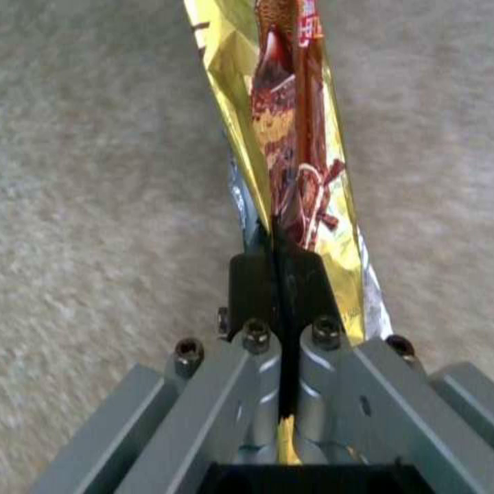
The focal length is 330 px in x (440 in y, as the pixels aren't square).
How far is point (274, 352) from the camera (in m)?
0.09
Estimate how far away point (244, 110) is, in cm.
12.9
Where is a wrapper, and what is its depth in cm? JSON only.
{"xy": [262, 50], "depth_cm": 12.8}
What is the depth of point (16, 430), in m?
0.11
